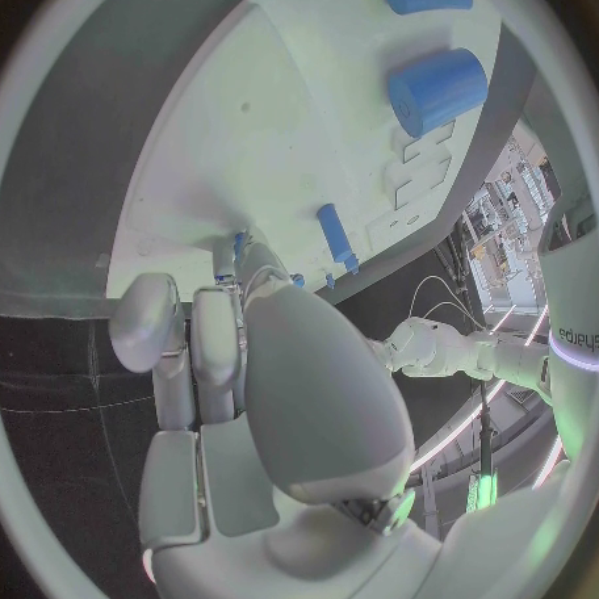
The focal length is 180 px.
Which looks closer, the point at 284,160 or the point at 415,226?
the point at 284,160

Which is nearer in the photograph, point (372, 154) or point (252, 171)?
point (252, 171)

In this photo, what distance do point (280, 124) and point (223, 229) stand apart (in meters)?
0.074

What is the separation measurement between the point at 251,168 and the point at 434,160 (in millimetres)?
161

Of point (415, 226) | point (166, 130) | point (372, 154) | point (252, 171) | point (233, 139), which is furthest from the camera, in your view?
point (415, 226)

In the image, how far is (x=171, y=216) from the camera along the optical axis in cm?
8.7

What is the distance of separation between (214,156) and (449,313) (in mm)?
905

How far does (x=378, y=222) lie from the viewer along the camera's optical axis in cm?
22.0

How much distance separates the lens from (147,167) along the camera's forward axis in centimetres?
5.6

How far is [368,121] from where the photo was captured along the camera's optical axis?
0.295 feet

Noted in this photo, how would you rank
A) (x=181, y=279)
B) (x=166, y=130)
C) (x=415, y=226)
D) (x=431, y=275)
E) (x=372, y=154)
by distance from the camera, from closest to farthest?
(x=166, y=130) < (x=372, y=154) < (x=181, y=279) < (x=415, y=226) < (x=431, y=275)

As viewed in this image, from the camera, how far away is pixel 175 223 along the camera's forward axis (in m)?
0.093

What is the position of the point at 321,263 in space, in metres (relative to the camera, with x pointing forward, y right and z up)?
(0.282, 0.035, 0.046)

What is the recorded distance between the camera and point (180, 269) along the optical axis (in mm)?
151

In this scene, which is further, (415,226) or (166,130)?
(415,226)

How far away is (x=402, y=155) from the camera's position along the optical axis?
0.111 m

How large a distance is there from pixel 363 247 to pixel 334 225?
0.161 meters

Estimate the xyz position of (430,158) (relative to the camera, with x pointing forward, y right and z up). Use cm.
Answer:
(11.5, 11.9, 10.1)

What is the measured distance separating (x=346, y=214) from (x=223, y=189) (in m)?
0.131

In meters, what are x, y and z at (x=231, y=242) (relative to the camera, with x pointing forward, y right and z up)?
(0.135, -0.055, 0.037)

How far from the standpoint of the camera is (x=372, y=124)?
0.303 feet

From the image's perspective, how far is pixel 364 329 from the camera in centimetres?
74.1

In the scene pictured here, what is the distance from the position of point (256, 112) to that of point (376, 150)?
0.099 meters
